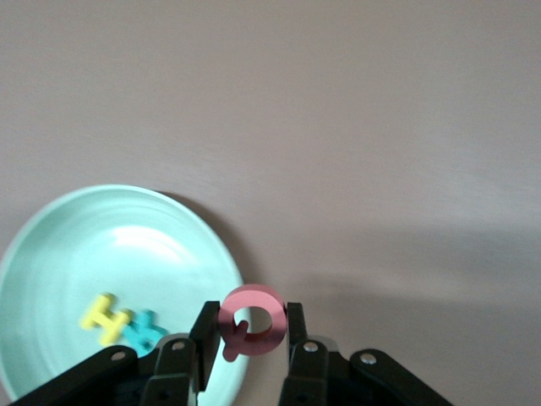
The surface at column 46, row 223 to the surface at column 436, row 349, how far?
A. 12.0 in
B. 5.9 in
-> A
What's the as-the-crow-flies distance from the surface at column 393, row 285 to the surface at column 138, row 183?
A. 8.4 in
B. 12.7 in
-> A
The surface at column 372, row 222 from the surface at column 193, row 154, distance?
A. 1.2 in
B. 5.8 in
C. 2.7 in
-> B
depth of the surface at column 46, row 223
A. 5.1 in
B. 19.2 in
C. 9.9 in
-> C
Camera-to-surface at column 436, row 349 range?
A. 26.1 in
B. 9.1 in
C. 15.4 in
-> B
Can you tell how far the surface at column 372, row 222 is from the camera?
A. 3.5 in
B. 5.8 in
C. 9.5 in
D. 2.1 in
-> C
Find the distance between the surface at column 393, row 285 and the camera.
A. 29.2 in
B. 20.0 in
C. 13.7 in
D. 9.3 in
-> D
